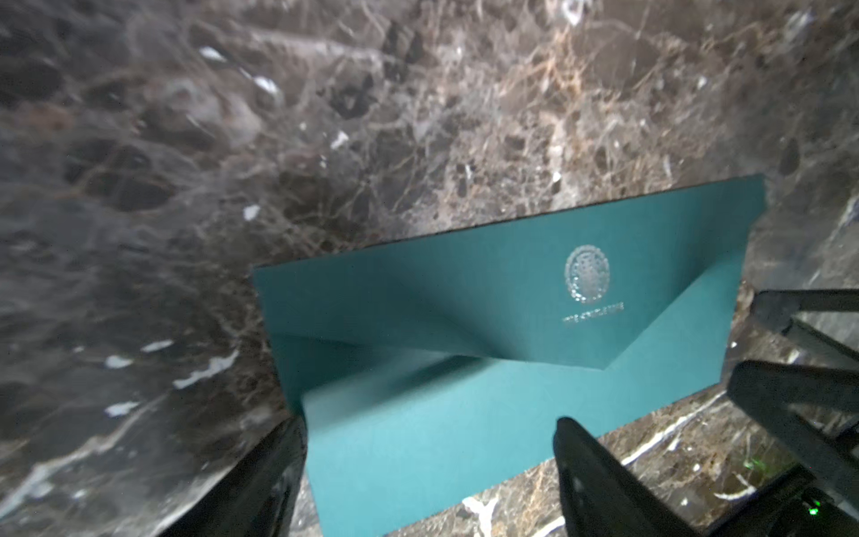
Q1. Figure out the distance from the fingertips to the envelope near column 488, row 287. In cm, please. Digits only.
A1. 4.9

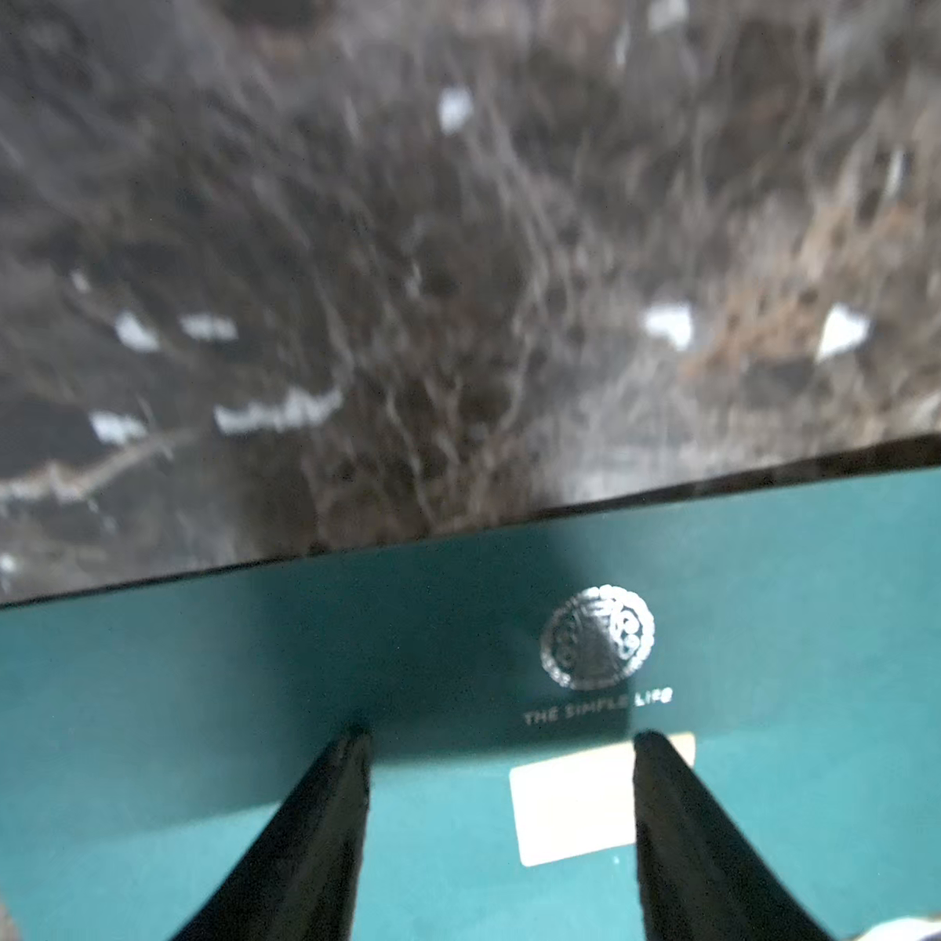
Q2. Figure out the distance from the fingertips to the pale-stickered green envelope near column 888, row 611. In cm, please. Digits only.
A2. 7.9

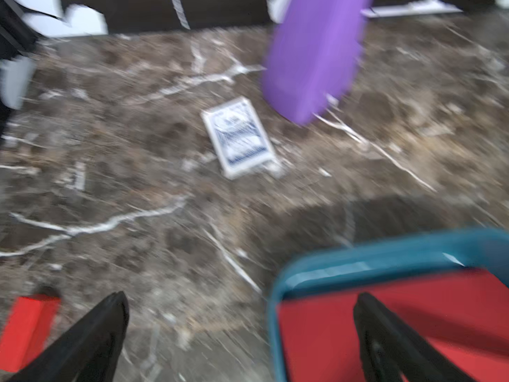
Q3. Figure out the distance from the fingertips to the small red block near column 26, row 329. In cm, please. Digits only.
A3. 26.8

